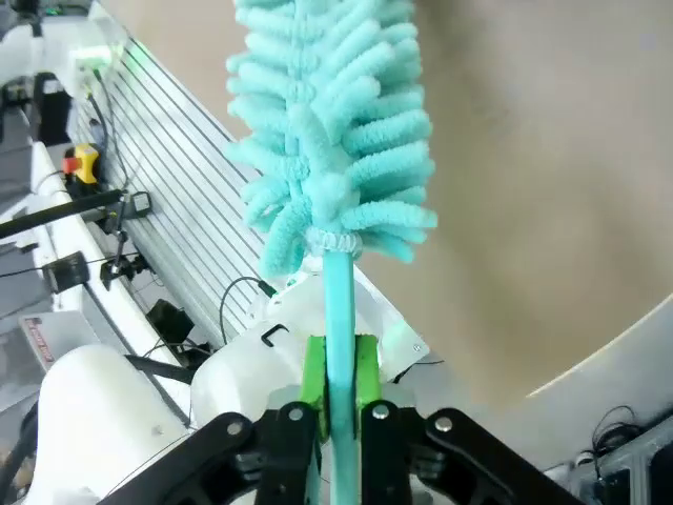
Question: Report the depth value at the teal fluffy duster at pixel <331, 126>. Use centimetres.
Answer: about 10.6 cm

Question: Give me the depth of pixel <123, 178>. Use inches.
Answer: about 30.2 in

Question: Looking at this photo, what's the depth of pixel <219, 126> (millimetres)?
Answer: about 573 mm

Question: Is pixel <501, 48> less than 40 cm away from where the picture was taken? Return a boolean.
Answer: true

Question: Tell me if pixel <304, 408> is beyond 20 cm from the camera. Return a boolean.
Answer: false

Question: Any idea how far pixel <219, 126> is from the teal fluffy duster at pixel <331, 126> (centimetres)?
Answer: about 53.4 cm

